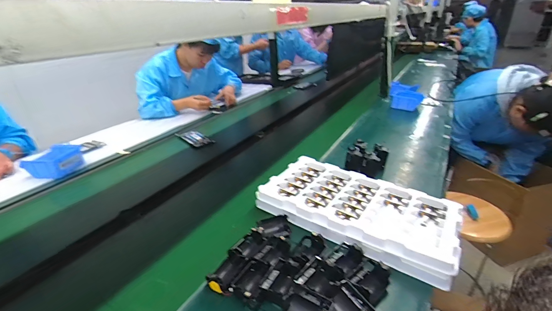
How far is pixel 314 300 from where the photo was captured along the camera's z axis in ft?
1.539

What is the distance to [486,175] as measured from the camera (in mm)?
1337

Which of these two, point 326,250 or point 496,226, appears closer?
point 326,250

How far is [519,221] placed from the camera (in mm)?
1364

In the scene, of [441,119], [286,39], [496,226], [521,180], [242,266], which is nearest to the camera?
[242,266]

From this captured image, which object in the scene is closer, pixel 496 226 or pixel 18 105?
pixel 496 226

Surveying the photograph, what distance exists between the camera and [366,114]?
138.3 centimetres

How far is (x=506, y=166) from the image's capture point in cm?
134.5

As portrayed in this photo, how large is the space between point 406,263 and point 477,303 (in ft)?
1.884

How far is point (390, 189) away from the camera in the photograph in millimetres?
719

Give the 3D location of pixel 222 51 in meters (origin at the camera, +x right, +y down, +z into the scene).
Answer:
(-0.373, -0.729, 2.015)

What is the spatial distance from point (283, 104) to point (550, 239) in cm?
164.3

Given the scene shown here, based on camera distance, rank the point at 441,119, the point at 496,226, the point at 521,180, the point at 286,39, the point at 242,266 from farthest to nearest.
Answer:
the point at 286,39 → the point at 521,180 → the point at 441,119 → the point at 496,226 → the point at 242,266

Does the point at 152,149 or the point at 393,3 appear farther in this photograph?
the point at 393,3

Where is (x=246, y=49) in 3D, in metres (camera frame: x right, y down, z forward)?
(-0.234, -0.849, 2.313)

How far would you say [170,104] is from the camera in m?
1.431

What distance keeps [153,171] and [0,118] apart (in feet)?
2.071

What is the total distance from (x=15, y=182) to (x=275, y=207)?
32.02 inches

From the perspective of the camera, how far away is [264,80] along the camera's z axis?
1.925m

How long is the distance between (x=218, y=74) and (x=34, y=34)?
5.067 ft

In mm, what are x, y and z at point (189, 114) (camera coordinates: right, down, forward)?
(-440, -209, 1465)

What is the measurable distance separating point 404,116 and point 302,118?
0.834 m

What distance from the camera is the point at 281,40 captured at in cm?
248.7
